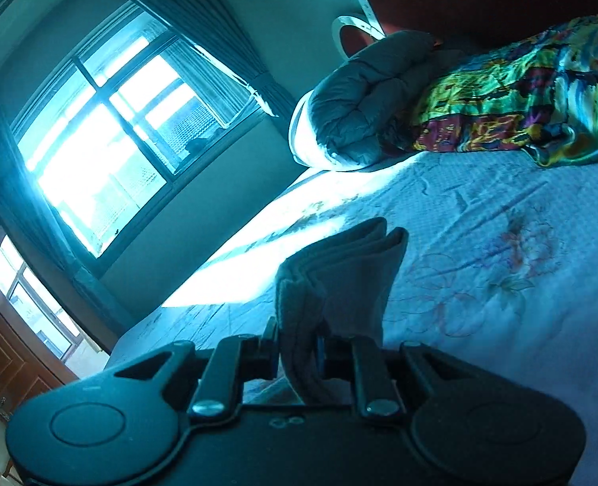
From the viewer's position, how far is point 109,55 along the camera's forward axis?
60.88 inches

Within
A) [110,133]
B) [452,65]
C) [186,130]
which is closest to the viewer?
[452,65]

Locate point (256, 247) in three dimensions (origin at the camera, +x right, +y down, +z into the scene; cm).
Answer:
(-12.2, 1.3, 85.6)

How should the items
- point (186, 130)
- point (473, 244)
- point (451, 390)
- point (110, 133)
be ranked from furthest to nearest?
1. point (186, 130)
2. point (110, 133)
3. point (473, 244)
4. point (451, 390)

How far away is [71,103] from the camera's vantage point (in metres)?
1.540

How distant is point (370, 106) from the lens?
2.277ft

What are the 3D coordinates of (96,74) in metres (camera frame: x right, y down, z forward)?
(-1.491, -1.272, 1.545)

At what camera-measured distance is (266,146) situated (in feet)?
5.838

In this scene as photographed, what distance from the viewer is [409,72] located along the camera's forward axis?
2.258ft

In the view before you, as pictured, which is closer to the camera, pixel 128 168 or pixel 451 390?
pixel 451 390

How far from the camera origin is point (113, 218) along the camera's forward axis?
185.5cm

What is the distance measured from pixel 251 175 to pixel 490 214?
1627mm

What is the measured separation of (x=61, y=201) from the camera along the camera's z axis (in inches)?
65.71

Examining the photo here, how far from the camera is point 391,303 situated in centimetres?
29.2

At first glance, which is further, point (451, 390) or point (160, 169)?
point (160, 169)

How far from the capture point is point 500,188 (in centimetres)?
30.5

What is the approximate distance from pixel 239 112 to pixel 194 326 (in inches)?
70.96

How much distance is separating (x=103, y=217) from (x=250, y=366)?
2259mm

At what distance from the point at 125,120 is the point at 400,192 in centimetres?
189.0

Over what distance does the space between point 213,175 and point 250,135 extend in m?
0.341

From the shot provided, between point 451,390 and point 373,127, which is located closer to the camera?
point 451,390

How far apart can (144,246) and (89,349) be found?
2.812 m

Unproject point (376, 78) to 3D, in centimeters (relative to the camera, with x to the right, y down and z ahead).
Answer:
(20.7, -44.3, 68.8)
